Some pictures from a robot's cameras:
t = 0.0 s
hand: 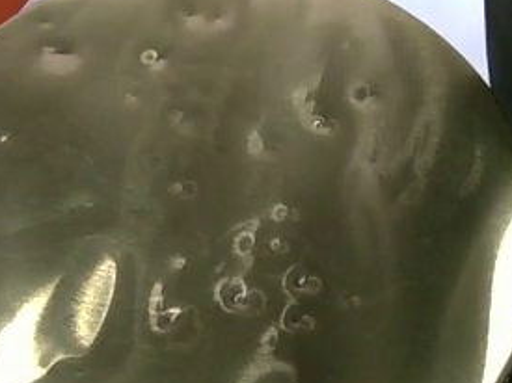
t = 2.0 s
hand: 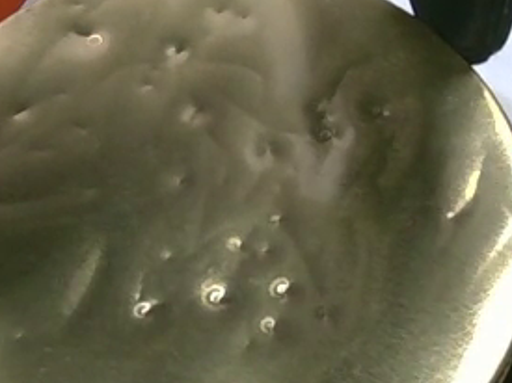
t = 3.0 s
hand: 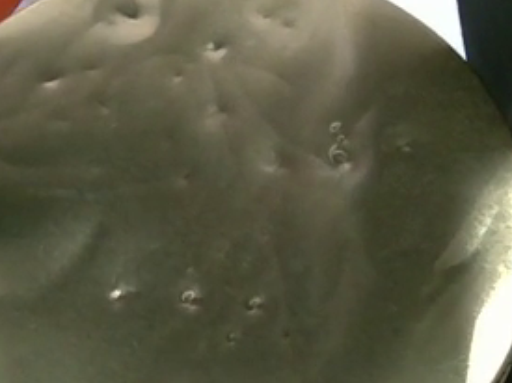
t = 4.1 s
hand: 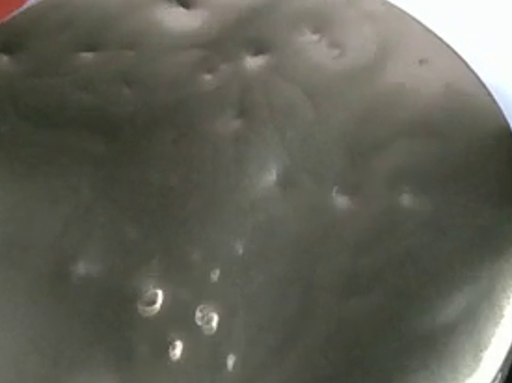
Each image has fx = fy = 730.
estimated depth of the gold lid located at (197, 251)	0.084 m
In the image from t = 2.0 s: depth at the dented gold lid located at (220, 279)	0.083 m
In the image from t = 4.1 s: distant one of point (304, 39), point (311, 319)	point (304, 39)
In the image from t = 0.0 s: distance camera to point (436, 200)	0.088 m
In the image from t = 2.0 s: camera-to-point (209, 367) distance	0.078 m
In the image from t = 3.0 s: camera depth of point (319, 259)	0.084 m
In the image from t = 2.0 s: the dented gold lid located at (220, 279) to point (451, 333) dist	0.026 m
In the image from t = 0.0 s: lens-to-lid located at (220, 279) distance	0.083 m
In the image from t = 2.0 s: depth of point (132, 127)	0.093 m
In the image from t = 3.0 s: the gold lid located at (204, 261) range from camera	0.084 m
